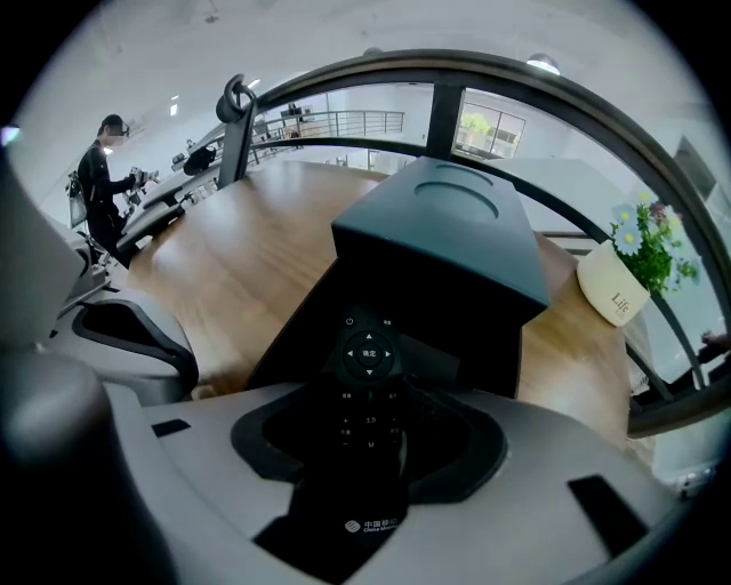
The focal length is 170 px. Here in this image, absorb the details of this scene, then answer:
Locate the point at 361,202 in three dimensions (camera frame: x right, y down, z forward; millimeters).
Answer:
(-4, -70, 128)

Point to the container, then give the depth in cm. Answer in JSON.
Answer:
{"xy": [440, 257], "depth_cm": 9.3}

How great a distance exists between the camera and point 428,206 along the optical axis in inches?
4.97

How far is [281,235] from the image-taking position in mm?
220

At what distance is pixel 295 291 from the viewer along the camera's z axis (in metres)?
0.164

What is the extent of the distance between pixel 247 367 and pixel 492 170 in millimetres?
506

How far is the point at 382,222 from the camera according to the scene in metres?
0.112

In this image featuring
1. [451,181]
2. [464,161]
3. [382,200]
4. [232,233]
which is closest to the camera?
[382,200]

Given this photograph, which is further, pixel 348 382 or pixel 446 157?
pixel 446 157

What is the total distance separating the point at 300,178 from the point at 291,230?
22.9cm

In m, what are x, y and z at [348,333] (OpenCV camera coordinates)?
(-0.011, 0.025, 0.103)

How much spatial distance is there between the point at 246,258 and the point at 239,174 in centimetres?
52.7

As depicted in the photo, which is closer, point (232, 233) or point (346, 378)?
point (346, 378)

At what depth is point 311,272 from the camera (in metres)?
0.178

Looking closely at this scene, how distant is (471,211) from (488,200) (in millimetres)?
43

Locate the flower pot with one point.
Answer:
(617, 296)

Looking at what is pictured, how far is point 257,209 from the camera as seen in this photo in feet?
0.906

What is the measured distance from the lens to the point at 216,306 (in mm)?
155

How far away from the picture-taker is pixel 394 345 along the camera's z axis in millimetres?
102
